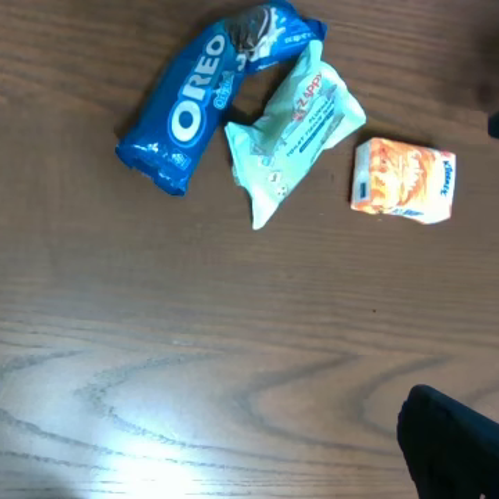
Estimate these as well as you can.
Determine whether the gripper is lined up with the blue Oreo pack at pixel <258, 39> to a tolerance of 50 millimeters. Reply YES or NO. NO
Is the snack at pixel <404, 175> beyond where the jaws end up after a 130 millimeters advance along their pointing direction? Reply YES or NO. YES
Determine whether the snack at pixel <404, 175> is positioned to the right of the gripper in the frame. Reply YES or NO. YES
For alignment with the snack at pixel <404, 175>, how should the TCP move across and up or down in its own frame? right by 170 millimeters, then down by 28 millimeters
